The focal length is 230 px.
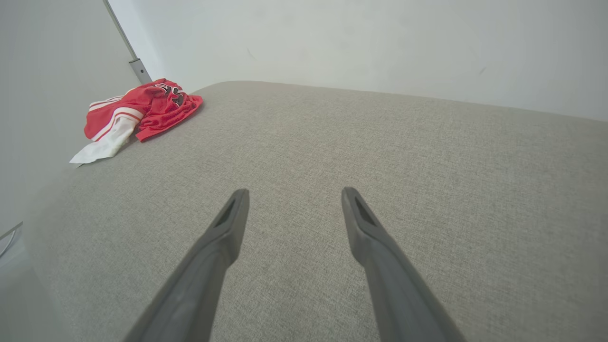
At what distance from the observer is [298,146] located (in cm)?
27.8

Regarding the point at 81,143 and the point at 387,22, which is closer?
the point at 387,22

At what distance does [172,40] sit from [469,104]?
100.3 centimetres

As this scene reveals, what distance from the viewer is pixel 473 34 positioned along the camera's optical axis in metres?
0.394

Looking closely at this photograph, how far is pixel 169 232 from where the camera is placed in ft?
0.741

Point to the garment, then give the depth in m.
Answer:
[137, 112], 0.380 m

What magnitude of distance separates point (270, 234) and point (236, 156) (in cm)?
13.0

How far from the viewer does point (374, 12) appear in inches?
18.06

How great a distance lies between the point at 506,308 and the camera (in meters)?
0.128

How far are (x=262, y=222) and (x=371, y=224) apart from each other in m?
0.139

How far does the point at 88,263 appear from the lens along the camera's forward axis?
0.226m

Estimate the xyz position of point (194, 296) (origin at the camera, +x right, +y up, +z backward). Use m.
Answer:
(-0.029, -0.029, -0.060)

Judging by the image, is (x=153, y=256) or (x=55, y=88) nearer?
(x=153, y=256)

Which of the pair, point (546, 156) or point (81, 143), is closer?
point (546, 156)

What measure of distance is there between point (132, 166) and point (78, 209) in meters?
0.086

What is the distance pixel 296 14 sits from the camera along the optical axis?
54.7 centimetres

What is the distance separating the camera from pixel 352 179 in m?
0.221

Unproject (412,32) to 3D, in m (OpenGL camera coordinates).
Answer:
(0.211, 0.304, -0.444)
